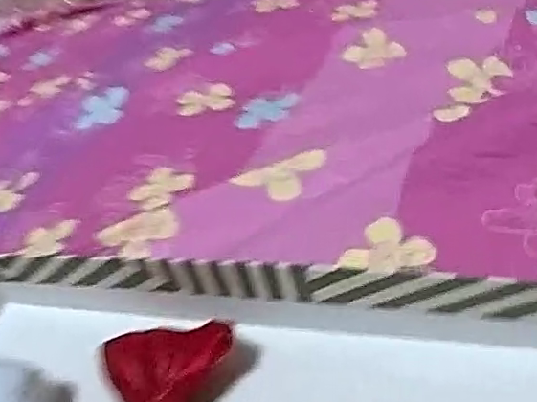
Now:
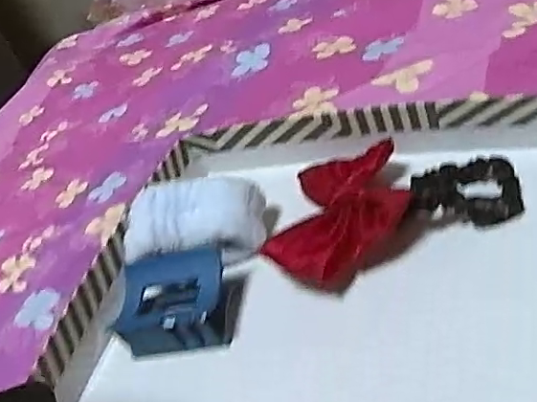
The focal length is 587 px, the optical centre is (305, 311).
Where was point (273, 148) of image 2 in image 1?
[77, 290]
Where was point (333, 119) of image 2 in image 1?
[154, 269]
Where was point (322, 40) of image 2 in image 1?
[193, 87]
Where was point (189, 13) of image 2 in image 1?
[62, 23]
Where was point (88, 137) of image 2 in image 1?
out of view
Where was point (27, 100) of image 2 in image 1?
out of view
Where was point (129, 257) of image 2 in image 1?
out of view
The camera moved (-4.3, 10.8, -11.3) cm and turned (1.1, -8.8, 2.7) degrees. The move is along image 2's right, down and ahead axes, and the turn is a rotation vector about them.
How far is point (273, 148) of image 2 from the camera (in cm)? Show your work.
Same point in image 1: (77, 290)
Lens distortion: too large to triangulate
Depth by eye ≈ 38.3 cm
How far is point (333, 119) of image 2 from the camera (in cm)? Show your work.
Same point in image 1: (154, 269)
Lens distortion: too large to triangulate
Depth by eye ≈ 35.0 cm
